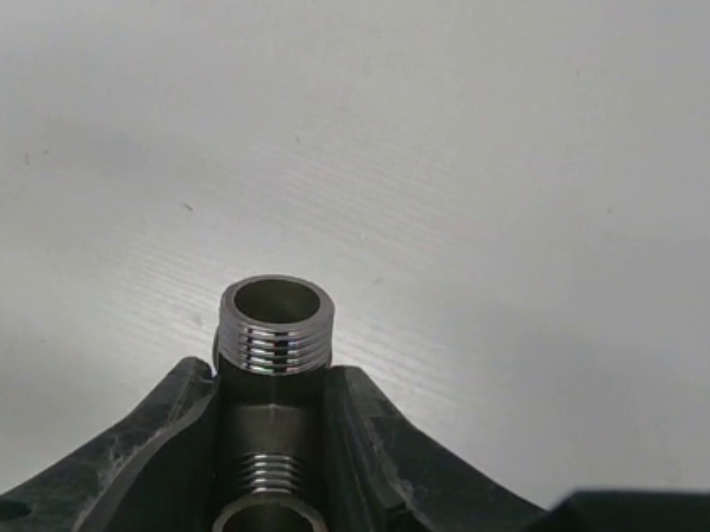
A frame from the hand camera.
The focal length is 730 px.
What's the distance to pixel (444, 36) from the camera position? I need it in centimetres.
40 centimeters

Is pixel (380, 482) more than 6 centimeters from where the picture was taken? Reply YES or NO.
YES

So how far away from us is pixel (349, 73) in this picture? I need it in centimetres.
40 centimeters

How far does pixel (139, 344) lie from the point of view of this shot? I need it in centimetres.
36 centimeters

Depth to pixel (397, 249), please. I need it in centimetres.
37 centimeters

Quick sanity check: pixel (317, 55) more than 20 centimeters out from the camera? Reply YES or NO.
YES

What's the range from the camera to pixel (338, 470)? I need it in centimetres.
11 centimeters

